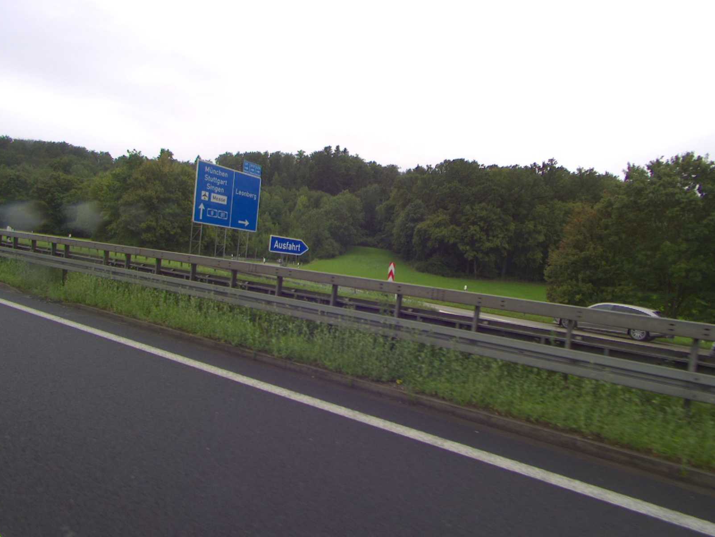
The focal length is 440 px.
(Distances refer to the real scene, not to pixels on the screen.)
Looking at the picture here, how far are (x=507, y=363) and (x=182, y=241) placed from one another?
46999mm

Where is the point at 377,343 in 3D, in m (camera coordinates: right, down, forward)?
(0.33, 1.21, 7.38)

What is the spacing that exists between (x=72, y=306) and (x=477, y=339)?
9.77 m

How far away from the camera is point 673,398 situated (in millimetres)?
5727

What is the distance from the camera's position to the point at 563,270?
90.5 feet

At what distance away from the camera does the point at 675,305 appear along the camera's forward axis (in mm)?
25578

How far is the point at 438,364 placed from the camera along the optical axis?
6.36m

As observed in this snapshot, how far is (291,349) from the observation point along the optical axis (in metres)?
7.40

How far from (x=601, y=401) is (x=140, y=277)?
9631mm

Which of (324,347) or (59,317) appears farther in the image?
(59,317)

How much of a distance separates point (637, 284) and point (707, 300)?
17.8 ft

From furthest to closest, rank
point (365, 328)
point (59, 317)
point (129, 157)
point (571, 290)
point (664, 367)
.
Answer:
point (129, 157) > point (571, 290) > point (59, 317) > point (365, 328) > point (664, 367)

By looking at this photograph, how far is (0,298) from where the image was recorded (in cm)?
1024

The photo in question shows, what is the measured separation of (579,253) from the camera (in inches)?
1052

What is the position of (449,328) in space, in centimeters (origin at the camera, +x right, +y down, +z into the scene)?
(150, 94, 724)

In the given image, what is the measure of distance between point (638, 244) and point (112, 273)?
26.6 m

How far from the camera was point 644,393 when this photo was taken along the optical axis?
17.1 ft

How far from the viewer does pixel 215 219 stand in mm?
31180

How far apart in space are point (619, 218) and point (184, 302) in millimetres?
23957

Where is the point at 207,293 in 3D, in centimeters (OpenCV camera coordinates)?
(-320, 52, 928)

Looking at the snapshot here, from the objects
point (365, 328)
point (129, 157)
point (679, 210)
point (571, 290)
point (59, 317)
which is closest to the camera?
point (365, 328)

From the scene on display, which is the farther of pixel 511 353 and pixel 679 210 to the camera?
pixel 679 210
